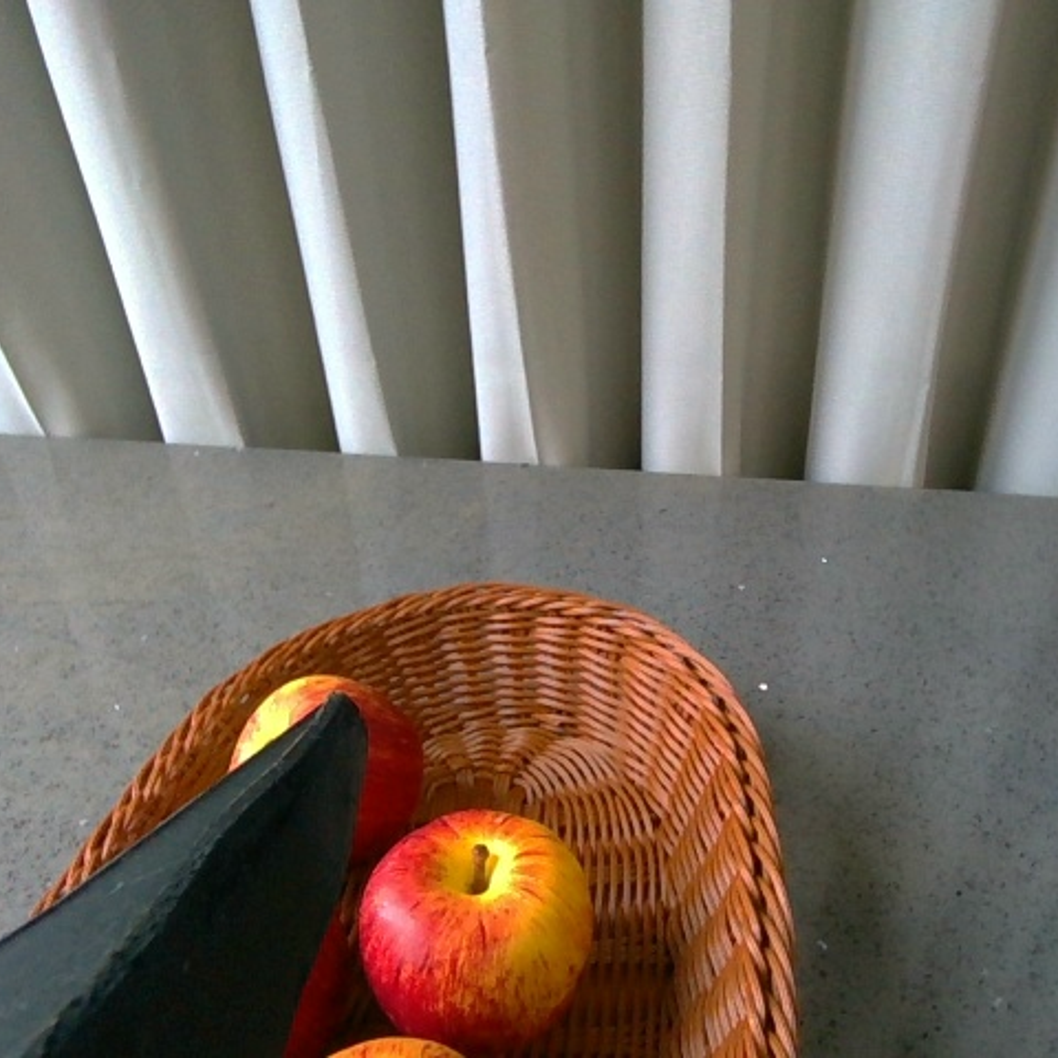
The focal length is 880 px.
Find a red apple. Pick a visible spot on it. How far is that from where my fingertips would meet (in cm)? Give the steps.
Where the fingertips would meet: pixel (709, 728), depth ≈ 10.2 cm
Red apple: pixel (474, 909), depth ≈ 26.0 cm
Ahead = object depth - fingertip depth = 26.0 - 10.2 = 15.8 cm
Right of the fingertips ≈ -5.5 cm
Down from the fingertips ≈ 8.7 cm
Distance = √(ahead² + right² + down²) = √(15.8² + (-5.5)² + 8.7²) = 18.9 cm
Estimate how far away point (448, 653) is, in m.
0.421
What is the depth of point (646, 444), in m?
0.691
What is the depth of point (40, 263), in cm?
66.3
